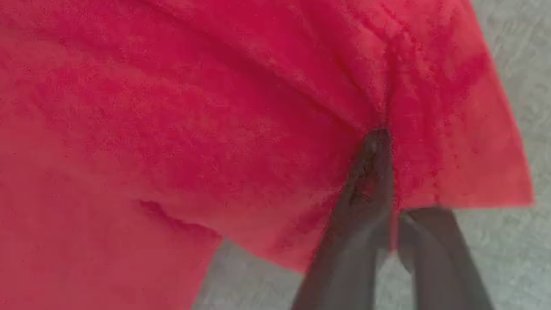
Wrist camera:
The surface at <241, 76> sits 9.1 cm from the camera.
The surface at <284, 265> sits 10.5 cm from the camera.
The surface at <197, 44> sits 9.0 cm from the camera.
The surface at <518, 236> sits 10.0 cm from the camera.
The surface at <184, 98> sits 9.4 cm from the camera.
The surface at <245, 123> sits 9.4 cm from the camera.
